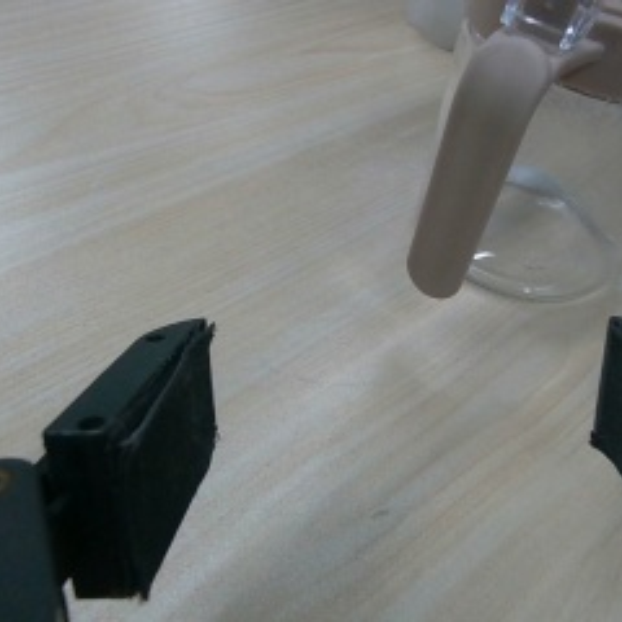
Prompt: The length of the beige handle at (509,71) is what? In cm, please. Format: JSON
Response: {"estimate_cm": 7}

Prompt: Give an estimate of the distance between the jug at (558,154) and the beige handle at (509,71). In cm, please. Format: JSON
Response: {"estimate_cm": 4}

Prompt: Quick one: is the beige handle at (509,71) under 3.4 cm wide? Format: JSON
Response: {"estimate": true}

